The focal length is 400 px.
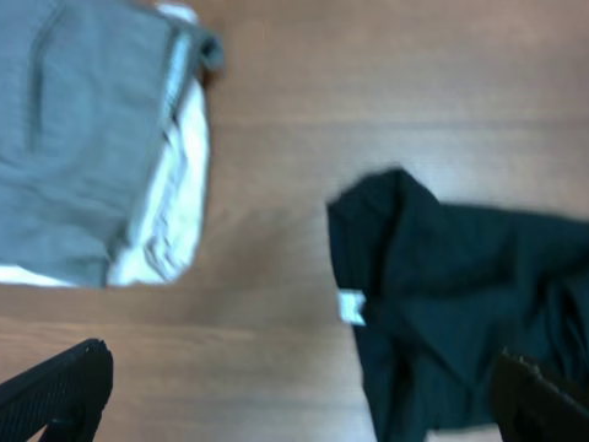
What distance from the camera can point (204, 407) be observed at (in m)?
0.408

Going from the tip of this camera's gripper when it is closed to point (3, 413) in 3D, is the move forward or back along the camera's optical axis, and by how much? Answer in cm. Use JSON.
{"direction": "back", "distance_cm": 3.2}

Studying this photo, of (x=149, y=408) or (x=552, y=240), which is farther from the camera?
(x=149, y=408)

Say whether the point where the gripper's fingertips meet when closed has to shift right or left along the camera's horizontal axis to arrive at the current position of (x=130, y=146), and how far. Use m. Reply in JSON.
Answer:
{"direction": "left", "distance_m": 0.137}

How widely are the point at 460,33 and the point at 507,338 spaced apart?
1.004 ft

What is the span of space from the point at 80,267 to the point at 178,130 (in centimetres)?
15.0

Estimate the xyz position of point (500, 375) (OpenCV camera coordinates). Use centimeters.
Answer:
(4.8, 3.6, 9.1)

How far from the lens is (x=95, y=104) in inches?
13.09

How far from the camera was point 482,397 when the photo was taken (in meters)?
0.348

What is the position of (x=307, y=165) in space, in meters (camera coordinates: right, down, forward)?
(0.014, -0.058, 0.415)

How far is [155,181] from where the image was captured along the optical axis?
0.371m

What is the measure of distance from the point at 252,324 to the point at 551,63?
40.7 centimetres

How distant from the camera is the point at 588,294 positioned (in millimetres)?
350

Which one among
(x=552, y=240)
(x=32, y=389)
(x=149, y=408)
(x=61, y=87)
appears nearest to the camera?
(x=32, y=389)

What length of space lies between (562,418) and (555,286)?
345 mm

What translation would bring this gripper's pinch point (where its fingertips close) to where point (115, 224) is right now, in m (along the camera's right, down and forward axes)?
(-0.143, -0.031, 0.224)

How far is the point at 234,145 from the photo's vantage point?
423 mm

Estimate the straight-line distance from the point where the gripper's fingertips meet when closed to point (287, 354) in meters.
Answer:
0.325

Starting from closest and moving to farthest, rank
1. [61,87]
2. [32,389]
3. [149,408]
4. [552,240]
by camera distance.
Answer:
[32,389], [61,87], [552,240], [149,408]

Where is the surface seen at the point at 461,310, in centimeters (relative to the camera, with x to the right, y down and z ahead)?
(14.7, 7.8, 34.4)

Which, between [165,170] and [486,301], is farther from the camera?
[165,170]

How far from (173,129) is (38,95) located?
10.9 centimetres

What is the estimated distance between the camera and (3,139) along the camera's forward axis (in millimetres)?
332

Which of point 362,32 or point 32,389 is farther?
point 362,32

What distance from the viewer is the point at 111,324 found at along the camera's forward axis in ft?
1.385

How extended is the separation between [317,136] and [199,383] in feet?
0.925

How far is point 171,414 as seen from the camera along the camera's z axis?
410 millimetres
